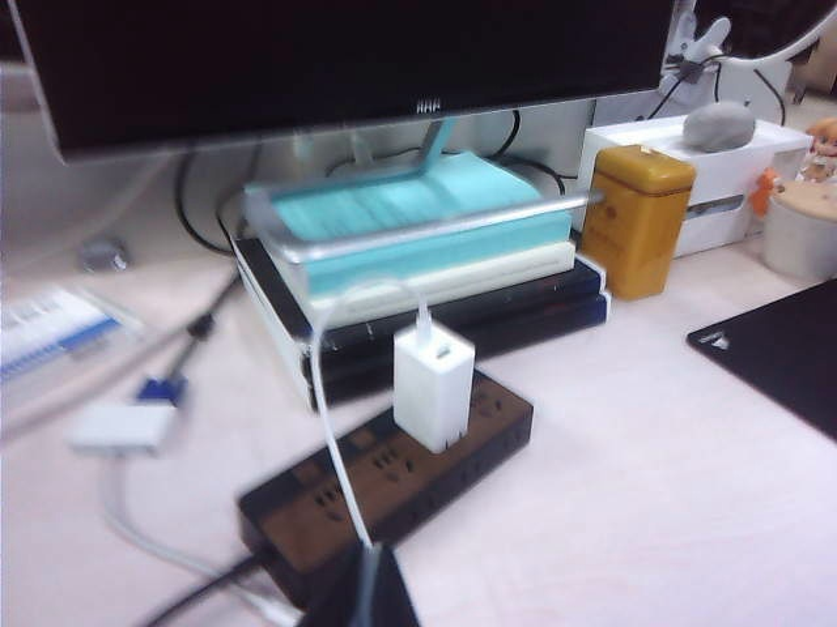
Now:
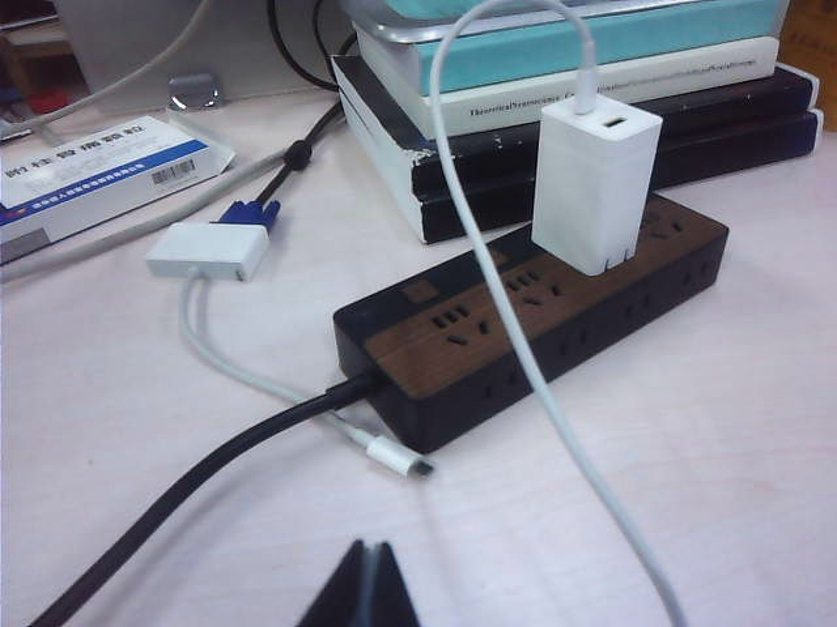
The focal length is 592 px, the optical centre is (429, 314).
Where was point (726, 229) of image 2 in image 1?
[531, 406]
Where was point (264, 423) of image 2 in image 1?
[182, 599]
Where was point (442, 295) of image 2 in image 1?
[324, 476]
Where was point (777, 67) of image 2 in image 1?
[576, 260]
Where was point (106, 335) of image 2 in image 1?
[35, 517]
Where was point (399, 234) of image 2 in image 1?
[292, 402]
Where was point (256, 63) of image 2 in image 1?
[163, 234]
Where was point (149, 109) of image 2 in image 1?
[58, 274]
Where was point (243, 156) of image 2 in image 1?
[152, 325]
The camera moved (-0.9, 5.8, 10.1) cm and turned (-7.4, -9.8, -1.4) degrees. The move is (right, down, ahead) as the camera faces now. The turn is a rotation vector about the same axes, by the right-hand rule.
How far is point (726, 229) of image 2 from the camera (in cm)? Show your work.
In image 1: (531, 406)
Lens distortion: small
Corrected for the turn = (531, 406) rotated by (7.4, 9.8, 1.4) degrees = (636, 335)
Parallax in y = 335 - 229 = 106 px
Pixels from centre = 335 - 314 = 21 px
Depth = (focal length × move down - pixels from centre × move ahead) / parallax = (592 × 5.8 - 21 × 10.1) / 106 = (3433.6 - 212.1) / 106 = 3221.5 / 106 = 30.4 cm
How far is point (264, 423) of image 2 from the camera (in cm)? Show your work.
In image 1: (182, 599)
Lens distortion: small
Corrected for the turn = (182, 599) rotated by (7.4, 9.8, 1.4) degrees = (298, 493)
Parallax in y = 493 - 423 = 70 px
Pixels from centre = 493 - 314 = 179 px
Depth = (focal length × move down - pixels from centre × move ahead) / parallax = (592 × 5.8 - 179 × 10.1) / 70 = (3433.6 - 1807.9) / 70 = 1625.7 / 70 = 23.2 cm
